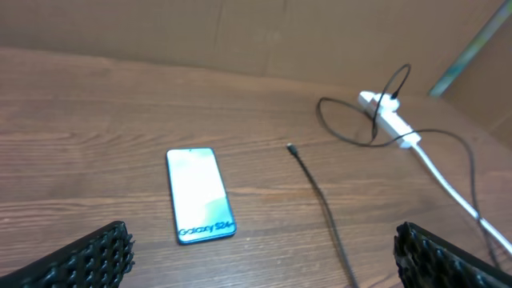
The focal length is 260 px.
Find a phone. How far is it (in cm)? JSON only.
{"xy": [203, 213], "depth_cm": 34.9}
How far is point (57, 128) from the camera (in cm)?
39.7
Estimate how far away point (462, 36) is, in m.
0.81
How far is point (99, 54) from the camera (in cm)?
58.4
